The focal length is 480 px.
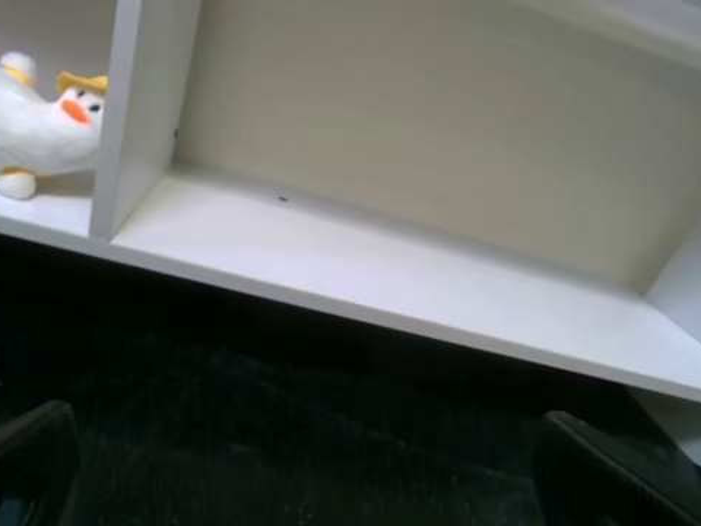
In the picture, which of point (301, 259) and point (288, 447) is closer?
point (288, 447)

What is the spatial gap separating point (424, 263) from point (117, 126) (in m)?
0.280

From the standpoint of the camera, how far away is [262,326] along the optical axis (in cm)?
43.2

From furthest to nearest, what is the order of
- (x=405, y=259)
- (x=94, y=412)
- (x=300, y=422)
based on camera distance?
(x=405, y=259)
(x=300, y=422)
(x=94, y=412)

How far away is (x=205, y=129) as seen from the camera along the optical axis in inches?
18.74

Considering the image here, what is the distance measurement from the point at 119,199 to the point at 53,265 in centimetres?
17.0

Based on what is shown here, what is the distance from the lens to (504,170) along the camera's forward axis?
53.4cm

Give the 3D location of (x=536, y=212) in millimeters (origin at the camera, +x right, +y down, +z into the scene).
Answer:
(209, -57, 562)

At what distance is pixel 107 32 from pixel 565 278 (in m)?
0.532

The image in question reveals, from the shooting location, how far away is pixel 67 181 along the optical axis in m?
0.347

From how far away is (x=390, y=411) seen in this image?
0.388 meters

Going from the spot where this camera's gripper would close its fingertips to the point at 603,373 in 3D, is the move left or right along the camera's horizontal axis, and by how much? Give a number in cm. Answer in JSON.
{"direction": "right", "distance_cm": 20.2}

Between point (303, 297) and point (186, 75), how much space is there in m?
0.255

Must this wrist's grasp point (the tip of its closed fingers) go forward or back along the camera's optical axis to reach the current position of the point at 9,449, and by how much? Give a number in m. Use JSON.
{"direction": "back", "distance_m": 0.028}

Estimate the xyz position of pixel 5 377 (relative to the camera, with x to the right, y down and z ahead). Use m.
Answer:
(-0.222, 0.074, 0.285)

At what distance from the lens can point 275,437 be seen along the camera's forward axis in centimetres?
32.1

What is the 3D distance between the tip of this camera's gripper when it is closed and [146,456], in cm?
22.4

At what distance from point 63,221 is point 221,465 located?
187mm

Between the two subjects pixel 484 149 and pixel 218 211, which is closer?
pixel 218 211

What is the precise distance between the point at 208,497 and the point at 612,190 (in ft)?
1.707

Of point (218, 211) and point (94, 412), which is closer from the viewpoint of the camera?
point (94, 412)

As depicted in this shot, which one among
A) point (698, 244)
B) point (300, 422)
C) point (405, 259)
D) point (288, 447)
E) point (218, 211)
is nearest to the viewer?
point (288, 447)

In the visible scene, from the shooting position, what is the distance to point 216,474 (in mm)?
280

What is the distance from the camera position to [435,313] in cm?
35.6

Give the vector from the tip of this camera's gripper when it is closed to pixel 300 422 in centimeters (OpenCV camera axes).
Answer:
(-2.8, 8.4, 24.2)

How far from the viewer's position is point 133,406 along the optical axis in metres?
0.302

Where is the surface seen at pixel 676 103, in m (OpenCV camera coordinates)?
(0.332, -0.164, 0.522)
